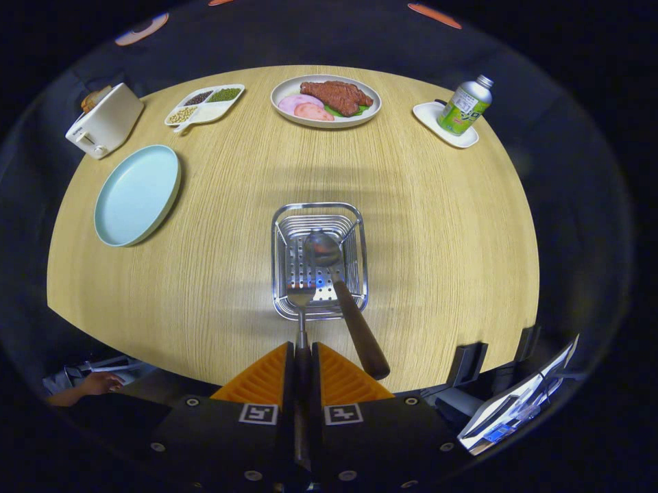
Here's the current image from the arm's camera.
1. How big is the depth gap between the small white tray at <432, 120> and the spot at pixel <338, 386>? Use cm.
27.0 centimetres
2. For this image, determine the depth of the spot at pixel <482, 266>. Use cm.
28.6 centimetres
3. Distance of the round wooden table at <435, 226> from the lens? Use cm.
29.6 centimetres
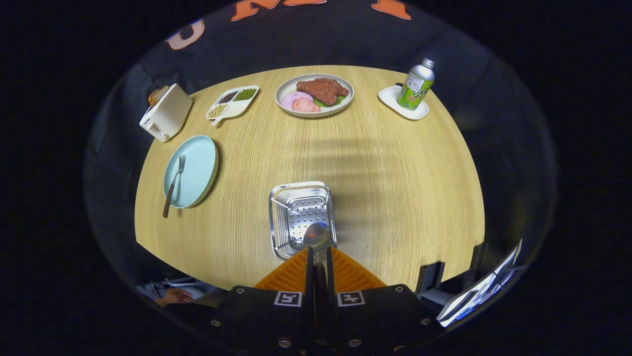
4. For this image, determine the depth of the food plate at <314, 95>. Use cm.
34.9 centimetres
5. Distance of the spot at pixel <334, 129> from the lens? Use cm.
33.4 centimetres
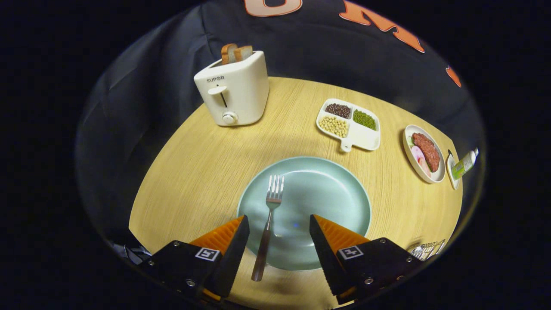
6. For this image, determine the depth of the fork at <267, 228>. Use cm.
17.2 centimetres
7. Distance of the green plate at <331, 193> from the lens? Use cm.
21.7 centimetres
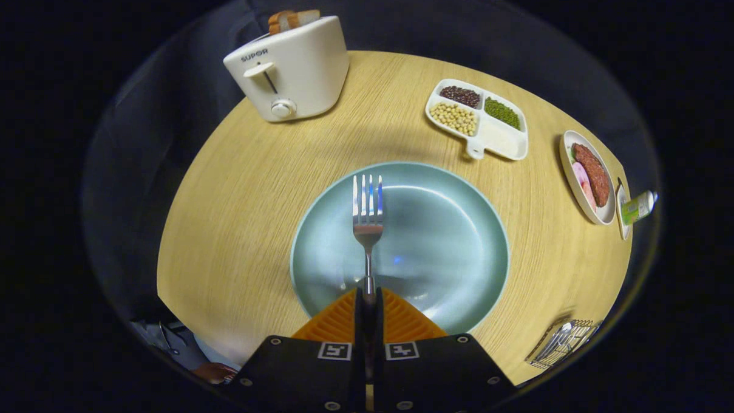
8. For this image, determine the depth of the white toaster at <289, 68>. Use cm.
15.0 centimetres
9. Distance of the metal fork at <368, 217> from the lens? Use cm.
17.1 centimetres
